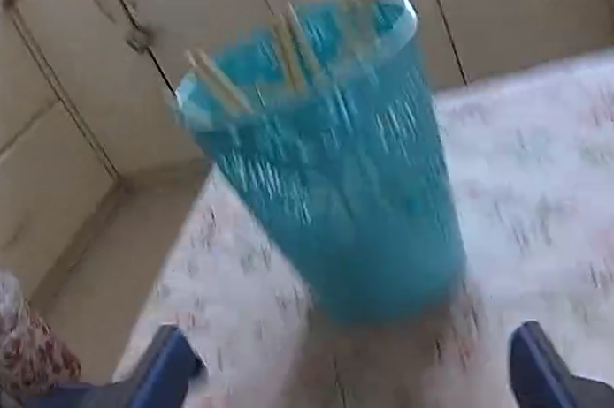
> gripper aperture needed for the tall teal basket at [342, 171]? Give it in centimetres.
11.3 centimetres
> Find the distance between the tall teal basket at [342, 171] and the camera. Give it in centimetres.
25.6 centimetres
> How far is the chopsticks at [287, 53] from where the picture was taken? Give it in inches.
12.9 inches
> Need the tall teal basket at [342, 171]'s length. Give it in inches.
8.0 inches
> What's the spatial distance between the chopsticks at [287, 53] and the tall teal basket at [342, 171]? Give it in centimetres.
11.2 centimetres
